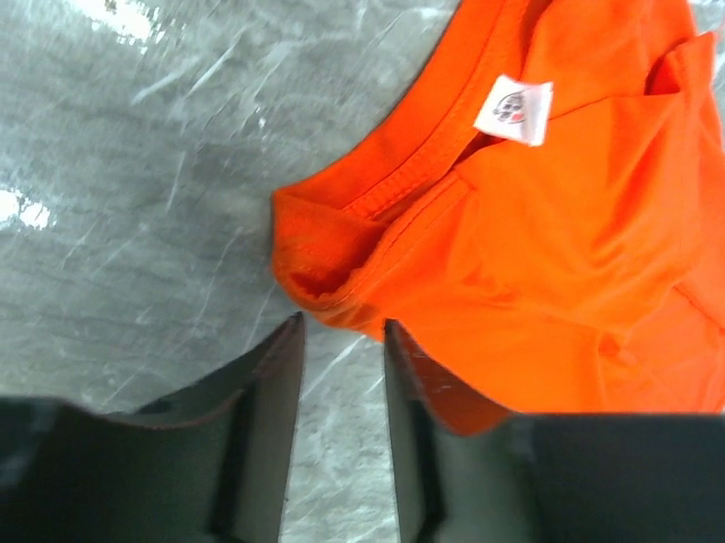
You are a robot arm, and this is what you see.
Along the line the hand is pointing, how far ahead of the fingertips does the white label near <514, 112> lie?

It's 8.2cm.

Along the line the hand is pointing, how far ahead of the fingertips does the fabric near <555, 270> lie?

It's 7.5cm.

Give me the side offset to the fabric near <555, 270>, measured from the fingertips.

For the fabric near <555, 270>: 11.1cm to the right.

